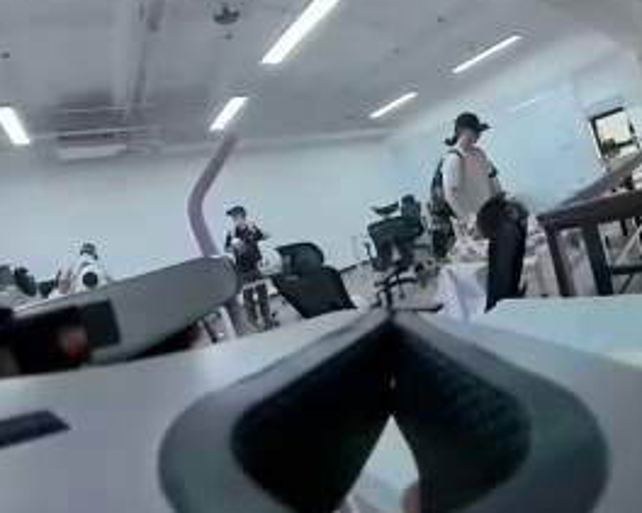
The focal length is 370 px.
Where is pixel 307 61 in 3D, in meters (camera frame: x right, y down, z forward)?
(-0.305, -2.943, 5.169)

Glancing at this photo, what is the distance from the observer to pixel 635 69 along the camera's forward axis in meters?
3.457

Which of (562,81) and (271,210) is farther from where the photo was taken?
(271,210)

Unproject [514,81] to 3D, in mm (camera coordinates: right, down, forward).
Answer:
(3016, -2644, 4748)

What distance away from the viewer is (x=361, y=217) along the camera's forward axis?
21.854 ft

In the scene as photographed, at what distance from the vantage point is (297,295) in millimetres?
2381

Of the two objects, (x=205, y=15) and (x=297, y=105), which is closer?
(x=205, y=15)

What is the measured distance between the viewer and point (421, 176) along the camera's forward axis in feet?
18.982

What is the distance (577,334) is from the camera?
0.822 metres

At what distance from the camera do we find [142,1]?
286.7cm

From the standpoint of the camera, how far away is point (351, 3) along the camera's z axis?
12.355 ft

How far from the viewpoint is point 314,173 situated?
6331mm

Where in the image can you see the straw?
(207, 188)

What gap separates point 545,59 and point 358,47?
3014 mm

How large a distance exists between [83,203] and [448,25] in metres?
6.262

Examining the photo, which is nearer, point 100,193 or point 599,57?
point 599,57

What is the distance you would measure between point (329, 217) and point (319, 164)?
0.953m

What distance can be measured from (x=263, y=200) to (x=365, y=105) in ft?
9.261
